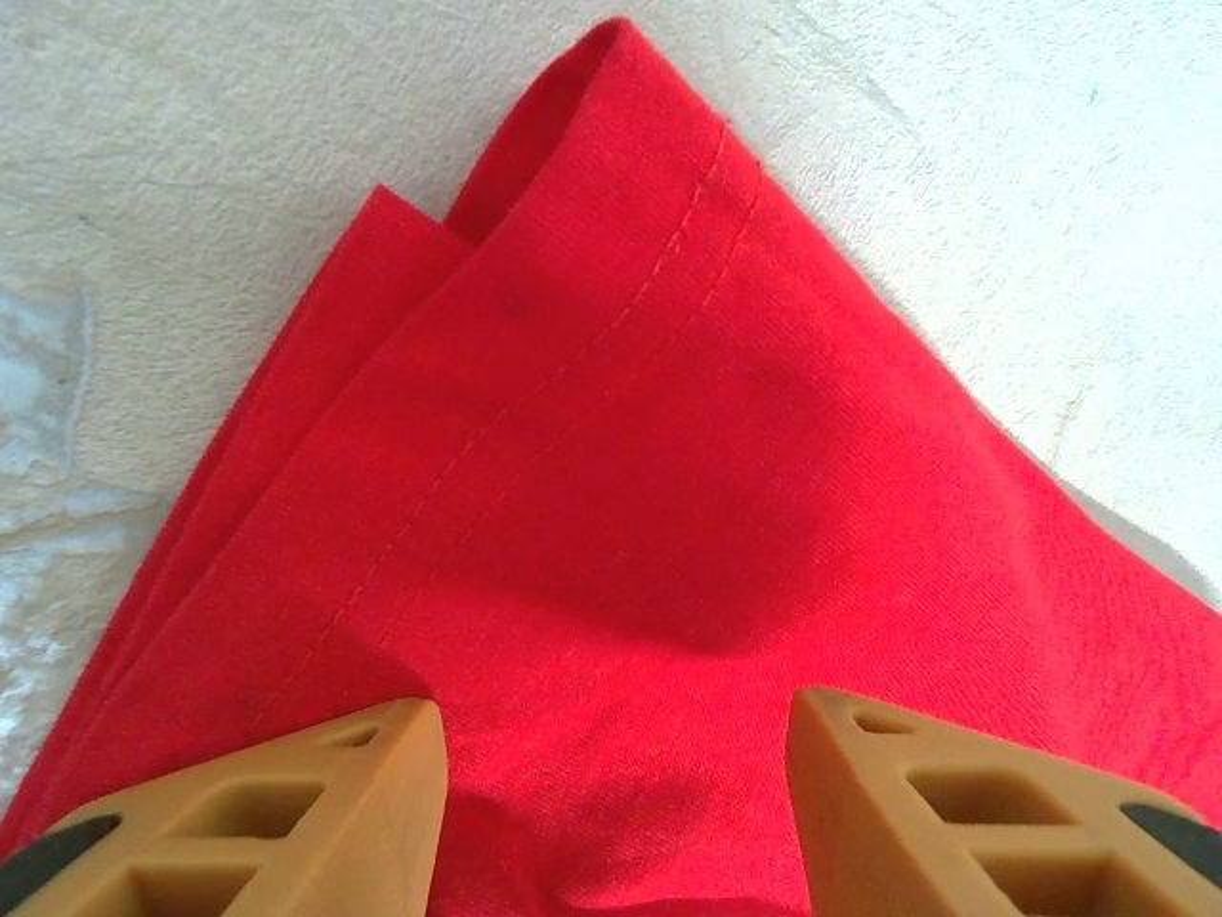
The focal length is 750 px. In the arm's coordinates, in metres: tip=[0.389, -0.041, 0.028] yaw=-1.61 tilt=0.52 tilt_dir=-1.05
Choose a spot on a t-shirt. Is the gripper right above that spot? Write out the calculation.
T-shirt: at (650, 478)
Spot straight below the gripper: (583, 696)
Error right in the image ≈ 0.008 m
Error up in the image ≈ 0.029 m
Image right, in the arm's axes = (cos(yaw), sin(yaw)) = (cos(-1.61), sin(-1.61)) = (-0.039, -0.999)
Image up, in the arm's axes = (-sin(yaw), cos(yaw)) = (0.999, -0.039)
Move = error right * image right + error up * image up = 0.008 * (-0.039, -0.999) + 0.029 * (0.999, -0.039) = (0.029, -0.009) m
New position = tip + move = (0.389, -0.041) + (0.029, -0.009) = (0.418, -0.050) m
Distance to move = sqrt(0.029^2 + (-0.009)^2) = 0.030 m
Lined up (within 0.02 m)? 0.030 >= 0.02, so no
